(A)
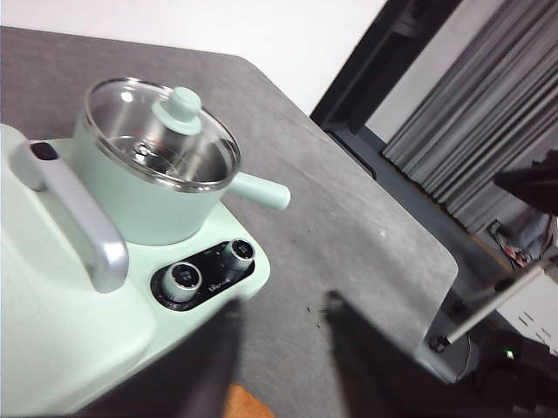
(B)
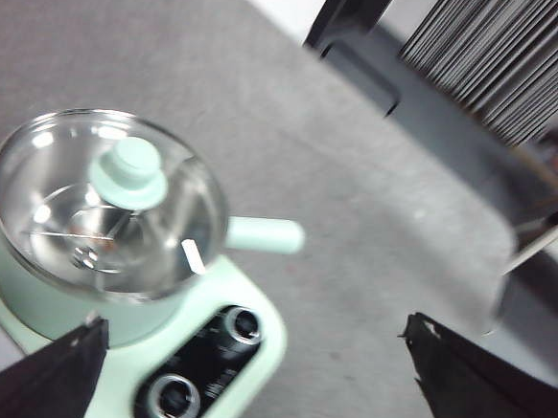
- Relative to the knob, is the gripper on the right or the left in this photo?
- Right
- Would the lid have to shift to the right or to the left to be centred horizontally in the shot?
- Right
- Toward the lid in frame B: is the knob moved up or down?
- Up
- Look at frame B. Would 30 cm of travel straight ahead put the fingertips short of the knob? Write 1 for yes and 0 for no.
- 0
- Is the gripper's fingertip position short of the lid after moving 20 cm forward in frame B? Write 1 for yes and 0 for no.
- 0
